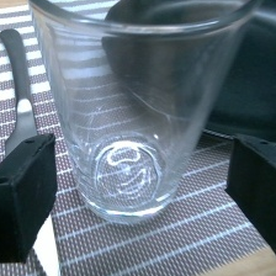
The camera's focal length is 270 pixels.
The knife near <21, 99> is at a depth of 185 millimeters.
Between pixel <8, 31> and pixel <16, 239>, the one lying at greater depth is pixel <8, 31>.
The distance between the camera and pixel <42, 168> comes out to 83 millimeters.
The straight-line distance between the knife near <21, 99> and pixel <4, 3> is 172 millimeters.
The camera is separated from pixel <4, 3> by 285 millimeters.
Measured from the camera, pixel <169, 249> is 134 millimeters away.
The straight-line distance between pixel <42, 168> and pixel <204, 180> is 104 millimeters.
Pixel <218, 126> is at a depth of 160 millimeters.
